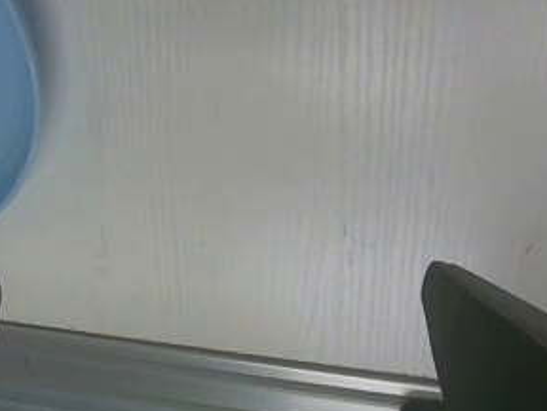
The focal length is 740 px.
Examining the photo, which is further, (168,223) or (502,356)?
(168,223)

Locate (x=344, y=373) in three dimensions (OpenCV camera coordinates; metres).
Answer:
(0.038, 0.091, 0.407)

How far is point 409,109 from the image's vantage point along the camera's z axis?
31.8cm

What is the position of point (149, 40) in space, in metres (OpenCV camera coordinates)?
(-0.054, -0.072, 0.319)

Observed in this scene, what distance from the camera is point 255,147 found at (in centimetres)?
34.0

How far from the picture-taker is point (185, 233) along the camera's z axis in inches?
14.64

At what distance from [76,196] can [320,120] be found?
132mm

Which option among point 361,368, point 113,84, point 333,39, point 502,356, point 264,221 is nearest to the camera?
point 502,356

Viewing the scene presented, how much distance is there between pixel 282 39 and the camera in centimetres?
30.9

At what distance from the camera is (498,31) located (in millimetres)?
296

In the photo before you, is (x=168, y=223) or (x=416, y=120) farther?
(x=168, y=223)

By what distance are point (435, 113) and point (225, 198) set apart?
10.6 cm

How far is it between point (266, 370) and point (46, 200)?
0.498 feet

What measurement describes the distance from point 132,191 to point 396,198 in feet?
0.417

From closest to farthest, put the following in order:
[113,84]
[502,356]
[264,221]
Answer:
1. [502,356]
2. [113,84]
3. [264,221]

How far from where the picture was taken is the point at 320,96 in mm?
321

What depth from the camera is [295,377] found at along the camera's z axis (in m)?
0.413

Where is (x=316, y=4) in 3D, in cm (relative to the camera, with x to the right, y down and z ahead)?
(1.7, -8.1, 30.0)

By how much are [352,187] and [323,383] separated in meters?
0.126

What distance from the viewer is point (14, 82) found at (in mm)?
337

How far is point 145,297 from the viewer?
15.78 inches

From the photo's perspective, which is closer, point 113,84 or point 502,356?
point 502,356

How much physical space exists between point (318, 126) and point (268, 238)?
67mm
